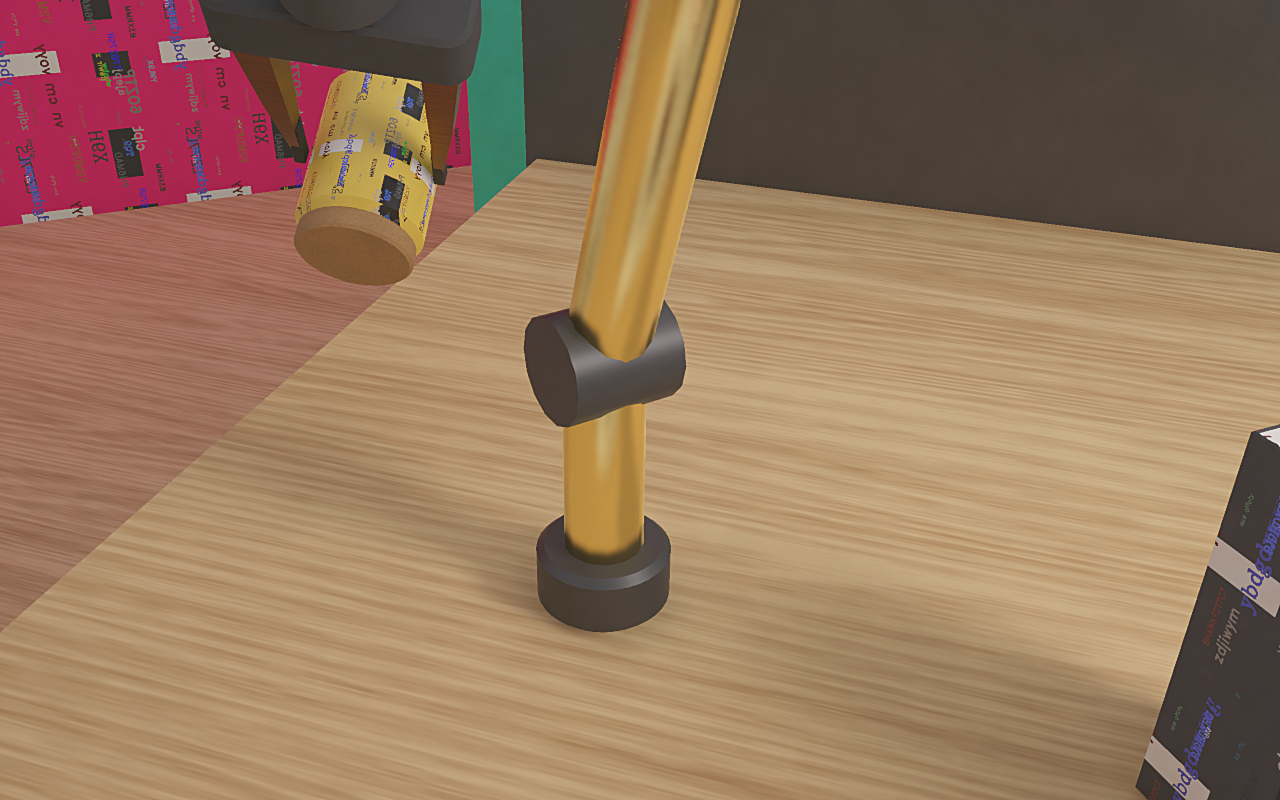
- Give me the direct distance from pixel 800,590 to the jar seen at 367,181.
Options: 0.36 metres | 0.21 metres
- 0.36 metres
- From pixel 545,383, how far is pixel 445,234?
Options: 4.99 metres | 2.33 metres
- 2.33 metres
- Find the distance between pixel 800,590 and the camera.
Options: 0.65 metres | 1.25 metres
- 0.65 metres
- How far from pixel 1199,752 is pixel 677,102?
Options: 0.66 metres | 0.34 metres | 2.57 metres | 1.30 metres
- 0.34 metres
